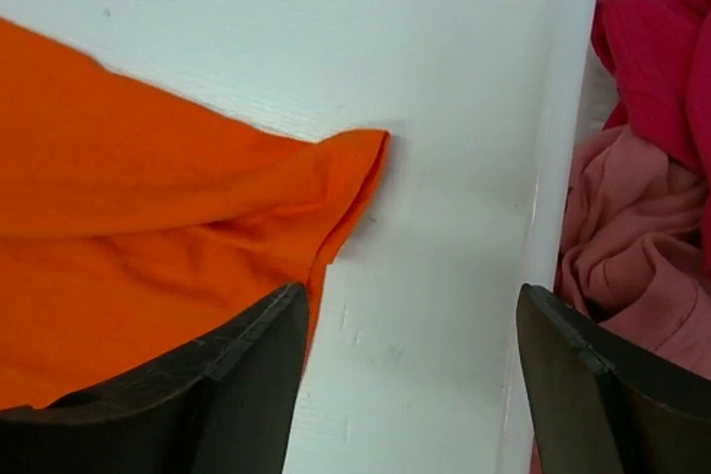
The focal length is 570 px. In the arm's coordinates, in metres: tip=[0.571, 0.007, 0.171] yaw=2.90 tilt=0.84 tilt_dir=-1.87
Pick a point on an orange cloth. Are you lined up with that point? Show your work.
Orange cloth: pixel (127, 217)
Going straight down, the gripper lands at: (394, 248)
Offset right in the image ≈ -0.142 m
Offset up in the image ≈ 0.017 m
Image right, in the arm's axes = (cos(yaw), sin(yaw)) = (cos(2.90), sin(2.90)) = (-0.971, 0.239)
Image up, in the arm's axes = (-sin(yaw), cos(yaw)) = (-0.239, -0.971)
Move = offset right × image right + offset up × image up = -0.142 × (-0.971, 0.239) + 0.017 × (-0.239, -0.971) = (0.134, -0.050) m
New position = tip + move = (0.571, 0.007) + (0.134, -0.050) = (0.705, -0.043) m
Length of the move = √(0.134² + (-0.050)²) = 0.143 m
Lined up (within 0.02 m)? 0.143 ≥ 0.02, so no
